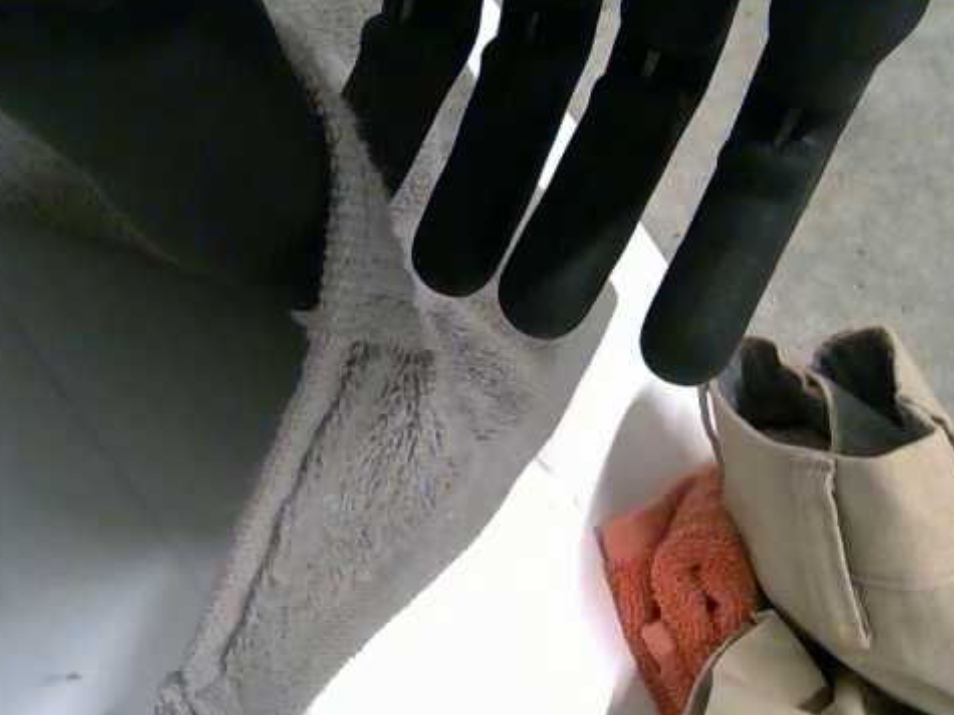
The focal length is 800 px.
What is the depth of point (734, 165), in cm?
11.8
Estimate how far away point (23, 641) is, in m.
0.134
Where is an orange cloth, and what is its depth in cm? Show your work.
Location: (683, 587)
Edges: (622, 626), (756, 579)
Apparent size = √((756 - 622)² + (626 - 579)²) = 142 px
True size ≈ 5.2 cm
Distance from the camera = focal length × true size / apparent size = 800 × 5.2 / 142 = 29.3 cm
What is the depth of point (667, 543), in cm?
28.3
